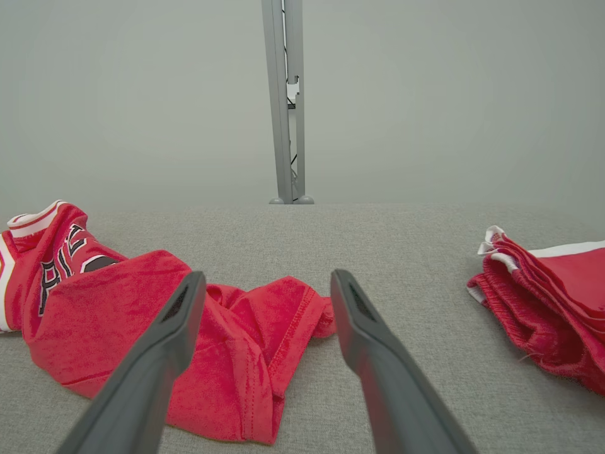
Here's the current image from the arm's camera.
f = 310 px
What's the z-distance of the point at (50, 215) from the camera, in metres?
The camera is 0.326 metres from the point at (50, 215).
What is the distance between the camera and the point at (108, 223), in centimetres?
Its depth is about 42.9 centimetres.
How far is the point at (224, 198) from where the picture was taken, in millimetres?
789 millimetres.
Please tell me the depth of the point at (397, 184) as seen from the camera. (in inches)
Close to 29.8 inches.
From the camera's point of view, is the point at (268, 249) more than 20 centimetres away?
Yes.
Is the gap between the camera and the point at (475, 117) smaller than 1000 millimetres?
Yes.
